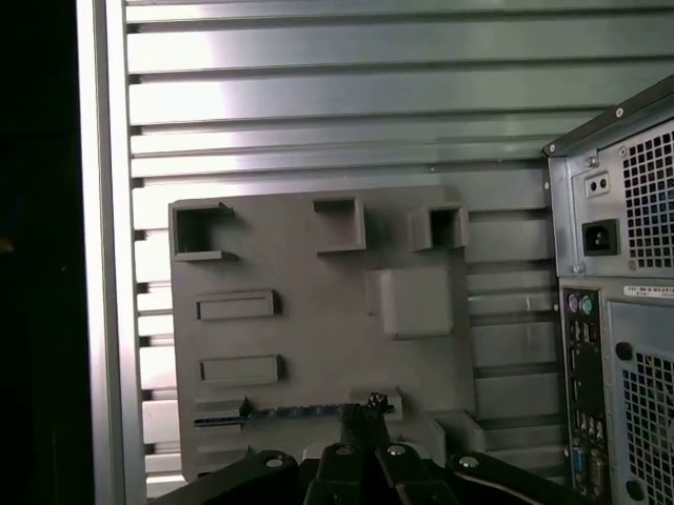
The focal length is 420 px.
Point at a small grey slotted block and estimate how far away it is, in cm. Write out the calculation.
Position in the image: (411, 299)
Endpoints: (407, 268), (414, 337)
Apparent size = sqrt((414 - 407)^2 + (337 - 268)^2) = 69 px
Real size ≈ 2.8 cm
Distance from the camera = focal length * real size / apparent size = 420 * 2.8 / 69 = 17.0 cm
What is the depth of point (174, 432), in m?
0.304
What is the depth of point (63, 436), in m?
1.028
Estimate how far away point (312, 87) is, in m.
0.317
